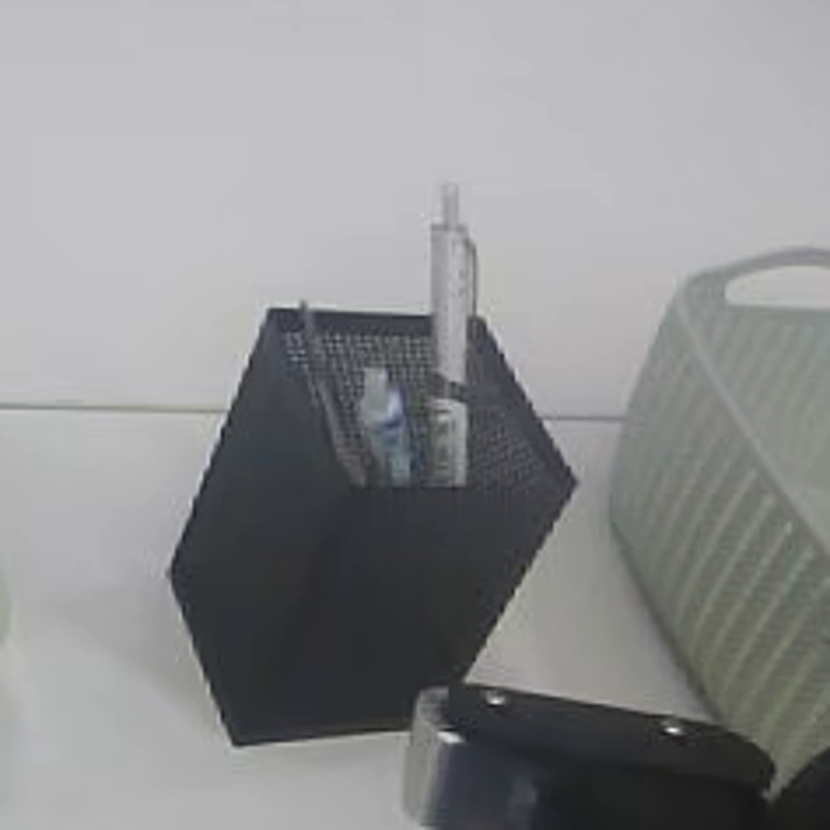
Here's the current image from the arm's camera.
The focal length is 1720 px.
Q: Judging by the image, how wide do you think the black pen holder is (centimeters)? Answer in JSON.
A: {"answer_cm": 9.4}
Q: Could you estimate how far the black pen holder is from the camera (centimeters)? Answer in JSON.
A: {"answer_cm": 46.2}
